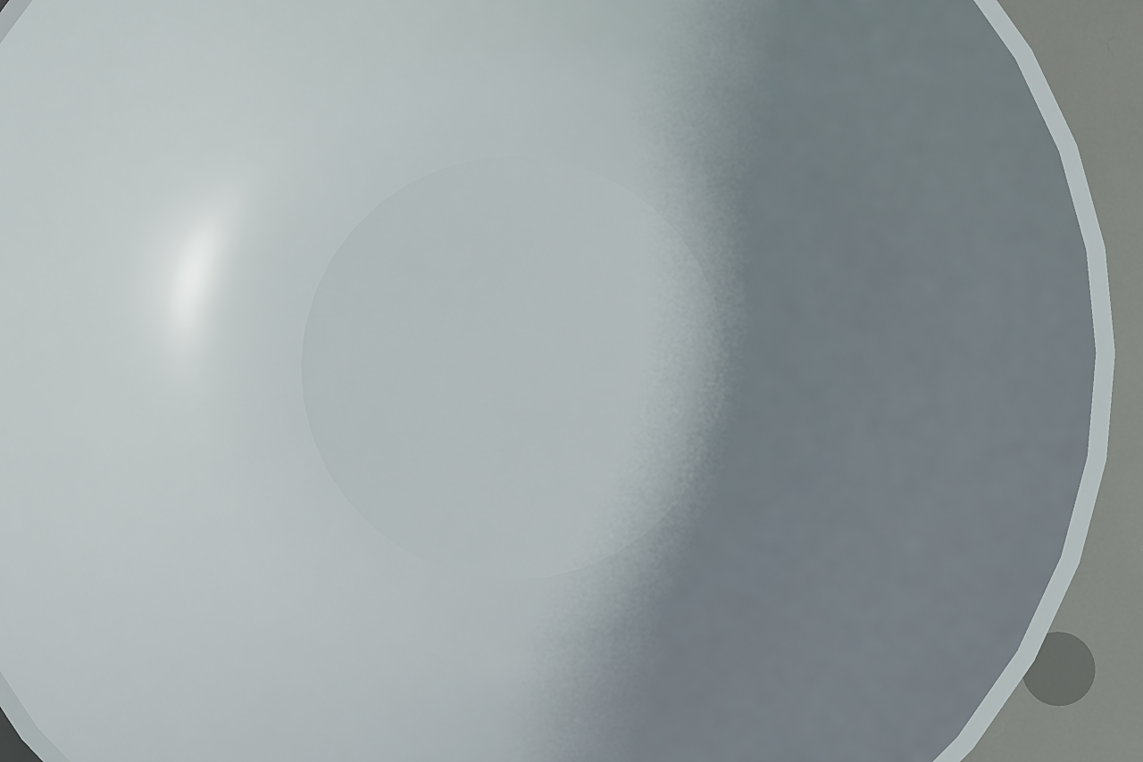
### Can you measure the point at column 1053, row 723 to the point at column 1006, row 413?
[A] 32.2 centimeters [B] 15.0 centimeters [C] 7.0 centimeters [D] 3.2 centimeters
C

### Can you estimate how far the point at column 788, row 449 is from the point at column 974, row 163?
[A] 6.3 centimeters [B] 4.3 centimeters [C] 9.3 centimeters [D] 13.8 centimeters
A

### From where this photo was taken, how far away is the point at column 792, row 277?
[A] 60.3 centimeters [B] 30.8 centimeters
B

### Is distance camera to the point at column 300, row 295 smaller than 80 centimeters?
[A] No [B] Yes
B

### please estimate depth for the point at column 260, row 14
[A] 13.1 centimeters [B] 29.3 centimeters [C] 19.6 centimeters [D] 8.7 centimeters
B

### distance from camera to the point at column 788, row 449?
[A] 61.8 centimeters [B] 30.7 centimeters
B

